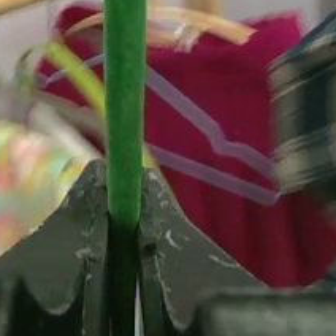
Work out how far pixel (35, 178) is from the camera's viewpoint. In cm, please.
Approximately 54.4 centimeters.
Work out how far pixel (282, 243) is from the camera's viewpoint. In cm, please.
Approximately 70.8 centimeters.
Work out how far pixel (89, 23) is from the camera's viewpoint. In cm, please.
Approximately 72.6 centimeters.
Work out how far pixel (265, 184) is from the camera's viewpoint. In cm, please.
Approximately 68.6 centimeters.
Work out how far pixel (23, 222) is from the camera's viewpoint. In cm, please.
Approximately 58.7 centimeters.
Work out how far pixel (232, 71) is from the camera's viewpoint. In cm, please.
Approximately 62.7 centimeters.
